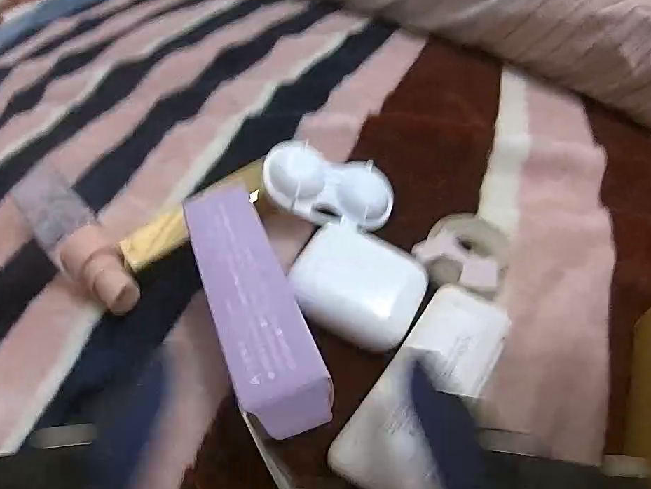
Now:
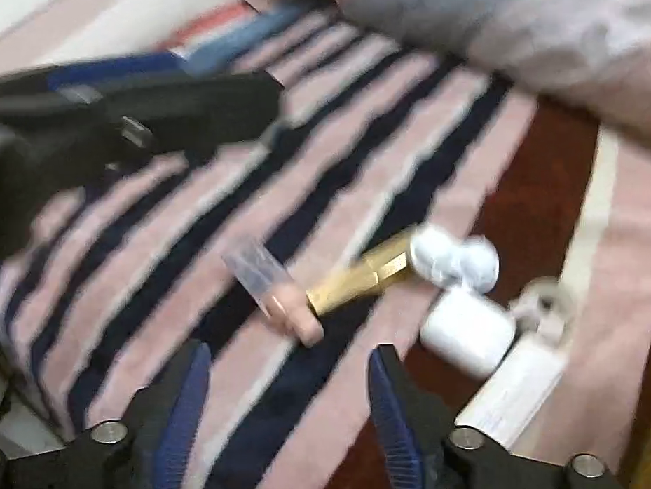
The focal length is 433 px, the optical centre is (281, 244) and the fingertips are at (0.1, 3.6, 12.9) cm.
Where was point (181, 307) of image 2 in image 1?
out of view
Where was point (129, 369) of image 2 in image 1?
out of view
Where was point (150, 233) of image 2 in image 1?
out of view
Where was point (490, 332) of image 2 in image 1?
[392, 283]
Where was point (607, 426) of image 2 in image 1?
[580, 399]
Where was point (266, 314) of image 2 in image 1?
[64, 273]
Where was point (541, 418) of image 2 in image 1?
[488, 397]
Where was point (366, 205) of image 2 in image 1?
[210, 134]
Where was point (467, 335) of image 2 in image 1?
[358, 289]
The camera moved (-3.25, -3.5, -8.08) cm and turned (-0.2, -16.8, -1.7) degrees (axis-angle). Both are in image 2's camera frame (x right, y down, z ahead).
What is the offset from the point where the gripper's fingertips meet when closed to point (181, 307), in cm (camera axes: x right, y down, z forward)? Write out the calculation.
In image 1: out of view, so can't triangulate
Depth ≈ 30.4 cm
Right of the camera ≈ -7.1 cm
Down from the camera ≈ 4.6 cm
Offset = (right, down, depth) - fingertips = (-7.1, 4.6, 30.4) - (0.1, 3.6, 12.9) = (-7.2, 1.0, 17.5) cm
Between the fingers? no
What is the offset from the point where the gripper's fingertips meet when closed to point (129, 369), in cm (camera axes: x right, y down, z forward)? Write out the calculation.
In image 1: out of view, so can't triangulate
Depth ≈ 28.0 cm
Right of the camera ≈ -10.5 cm
Down from the camera ≈ 8.7 cm
Offset = (right, down, depth) - fingertips = (-10.5, 8.7, 28.0) - (0.1, 3.6, 12.9) = (-10.6, 5.1, 15.1) cm
Between the fingers? no
